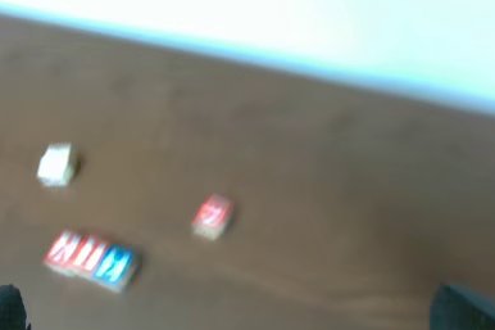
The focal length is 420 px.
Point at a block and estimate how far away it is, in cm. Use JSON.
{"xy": [214, 216], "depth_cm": 48.8}
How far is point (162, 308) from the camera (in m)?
0.461
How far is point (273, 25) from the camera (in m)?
0.636
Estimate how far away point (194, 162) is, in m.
0.566
